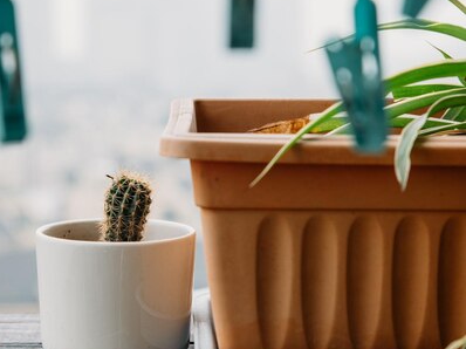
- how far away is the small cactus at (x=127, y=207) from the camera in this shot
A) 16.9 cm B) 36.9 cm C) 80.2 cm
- C) 80.2 cm
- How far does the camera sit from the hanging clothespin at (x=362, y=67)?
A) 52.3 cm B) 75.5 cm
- A) 52.3 cm
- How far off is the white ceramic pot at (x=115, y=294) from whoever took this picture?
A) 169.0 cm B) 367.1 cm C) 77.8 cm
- C) 77.8 cm
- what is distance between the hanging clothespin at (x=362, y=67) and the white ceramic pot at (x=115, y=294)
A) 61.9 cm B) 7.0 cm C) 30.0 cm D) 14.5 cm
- C) 30.0 cm
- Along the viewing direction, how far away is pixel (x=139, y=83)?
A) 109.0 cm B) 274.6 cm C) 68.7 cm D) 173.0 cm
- C) 68.7 cm
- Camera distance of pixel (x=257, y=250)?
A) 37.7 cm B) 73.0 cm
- B) 73.0 cm
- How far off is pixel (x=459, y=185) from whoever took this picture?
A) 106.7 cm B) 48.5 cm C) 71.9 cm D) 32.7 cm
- C) 71.9 cm
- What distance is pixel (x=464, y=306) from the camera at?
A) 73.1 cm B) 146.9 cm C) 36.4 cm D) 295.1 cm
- A) 73.1 cm
